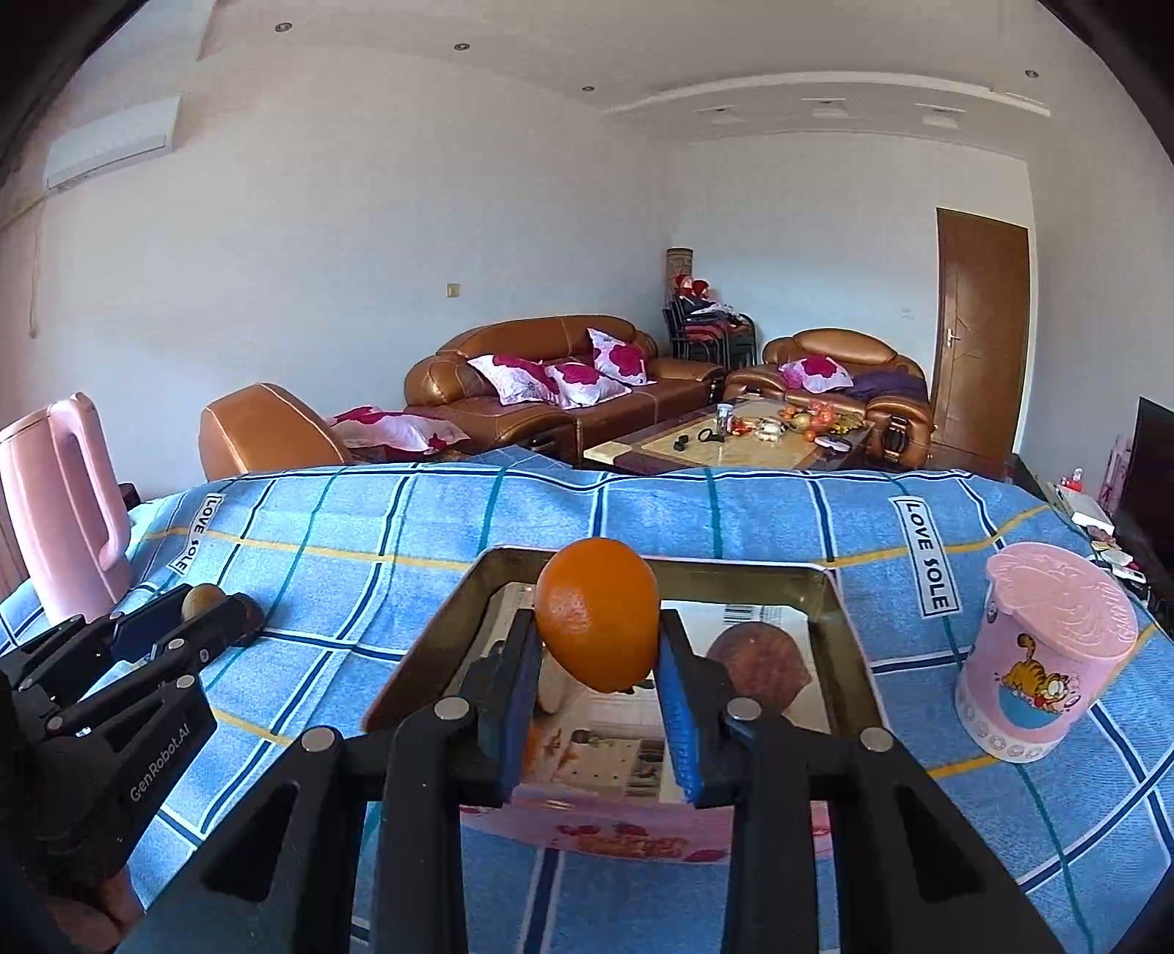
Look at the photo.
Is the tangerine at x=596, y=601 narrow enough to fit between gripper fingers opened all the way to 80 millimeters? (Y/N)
Y
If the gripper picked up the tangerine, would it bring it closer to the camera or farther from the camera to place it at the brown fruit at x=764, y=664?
farther
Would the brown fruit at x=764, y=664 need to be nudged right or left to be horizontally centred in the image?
left
